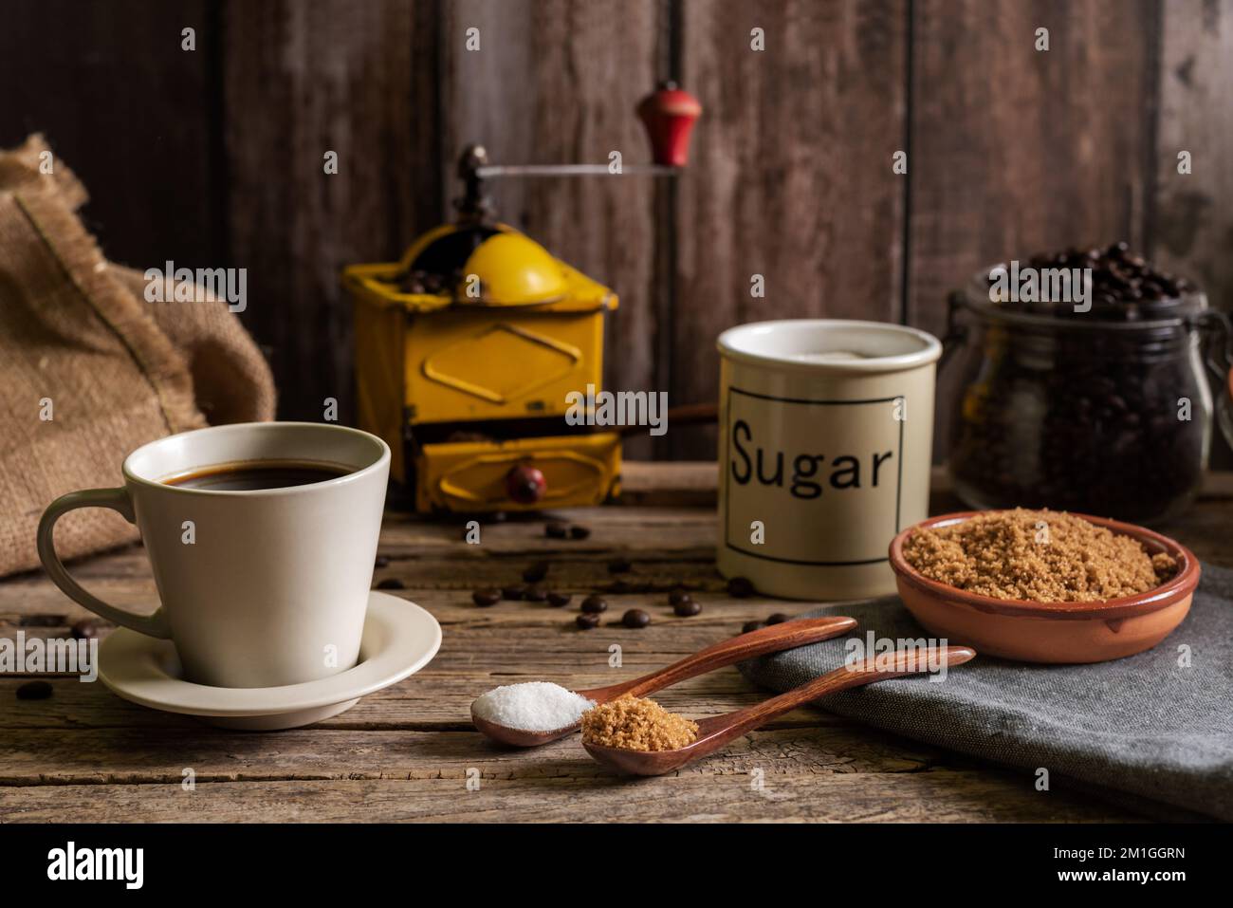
camera range to the yellow coffee grinder at <494, 345> (centimetres) = 91.7
viewer distance to the glass jar of coffee beans at <1080, 386> (centimetres) = 86.8
the spot at pixel <556, 347> depth (from camera) (centimetres) = 92.6
straight-line distance the terracotta bowl at <1048, 617> to the white saucer at <274, 706> (centimetres) = 27.5
range to the wooden spoon at <771, 710> (centimetres) = 69.1
